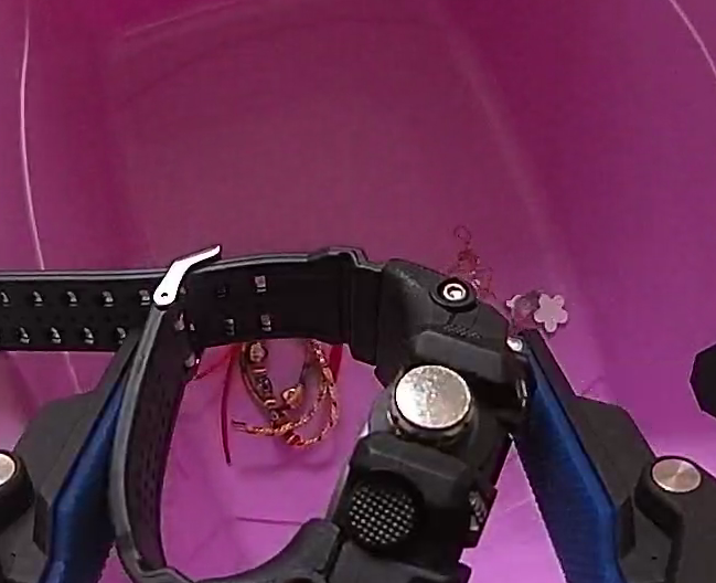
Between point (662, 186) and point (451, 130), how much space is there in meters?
0.125

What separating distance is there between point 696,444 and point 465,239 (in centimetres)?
15.4

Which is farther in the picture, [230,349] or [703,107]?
[230,349]

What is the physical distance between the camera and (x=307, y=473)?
31.3 centimetres

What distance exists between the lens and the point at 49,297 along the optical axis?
0.369 ft

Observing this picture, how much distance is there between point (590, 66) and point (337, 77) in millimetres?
134

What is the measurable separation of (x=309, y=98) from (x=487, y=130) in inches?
3.80

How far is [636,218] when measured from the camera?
286mm

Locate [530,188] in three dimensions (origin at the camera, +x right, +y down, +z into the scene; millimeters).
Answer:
(91, -53, 348)

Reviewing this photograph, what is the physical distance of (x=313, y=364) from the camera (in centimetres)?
32.0

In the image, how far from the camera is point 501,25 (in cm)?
33.0

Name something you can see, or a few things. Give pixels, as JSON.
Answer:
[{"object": "red cord bracelets", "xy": [286, 402]}, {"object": "black watch", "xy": [335, 457]}]

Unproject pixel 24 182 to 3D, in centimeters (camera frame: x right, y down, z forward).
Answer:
(-9.1, -2.7, 16.7)

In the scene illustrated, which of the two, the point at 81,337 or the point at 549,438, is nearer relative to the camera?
the point at 549,438

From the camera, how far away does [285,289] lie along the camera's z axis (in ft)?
0.362

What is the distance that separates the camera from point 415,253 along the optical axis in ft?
1.101

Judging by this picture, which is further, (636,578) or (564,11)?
(564,11)

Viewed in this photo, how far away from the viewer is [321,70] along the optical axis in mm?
342
